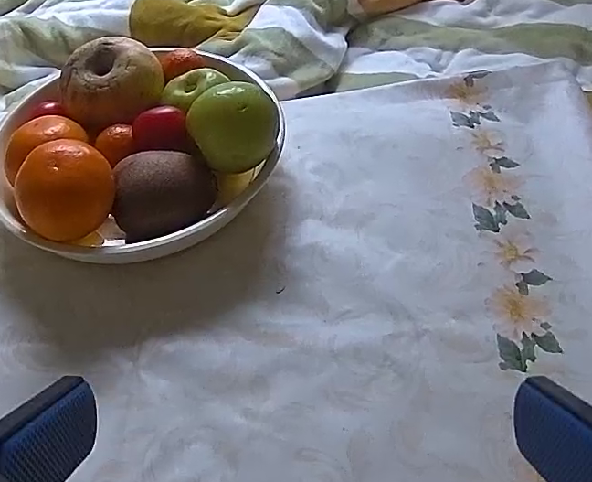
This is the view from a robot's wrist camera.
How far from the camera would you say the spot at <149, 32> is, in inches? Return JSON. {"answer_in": 33.1}
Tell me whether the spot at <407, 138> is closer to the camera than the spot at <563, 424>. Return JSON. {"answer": false}
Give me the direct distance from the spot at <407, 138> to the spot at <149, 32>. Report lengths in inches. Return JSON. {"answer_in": 19.6}
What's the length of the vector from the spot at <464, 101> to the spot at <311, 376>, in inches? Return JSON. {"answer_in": 10.2}
